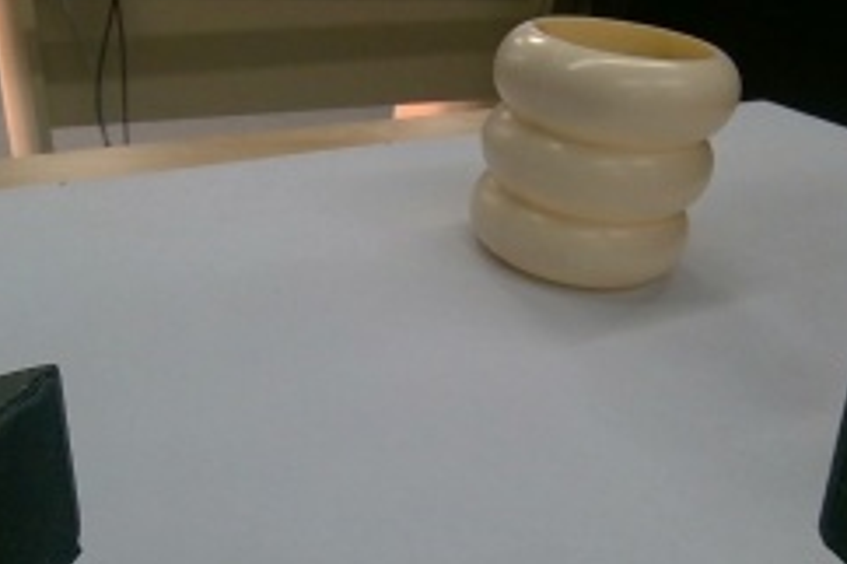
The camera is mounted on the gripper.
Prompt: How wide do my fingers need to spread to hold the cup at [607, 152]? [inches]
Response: Close to 3.9 in.

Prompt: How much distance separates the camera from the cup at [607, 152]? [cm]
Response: 31.1 cm or so.

